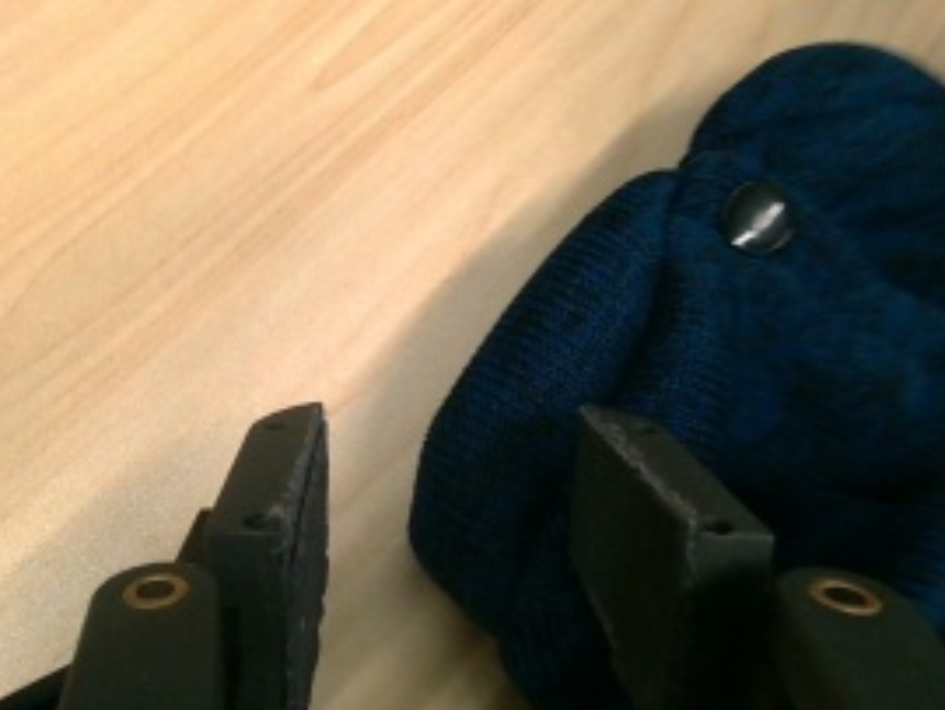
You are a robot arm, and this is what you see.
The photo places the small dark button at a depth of 5 inches.
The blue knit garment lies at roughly 4 inches from the camera.
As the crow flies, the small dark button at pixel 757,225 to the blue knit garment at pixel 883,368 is 1 inch.
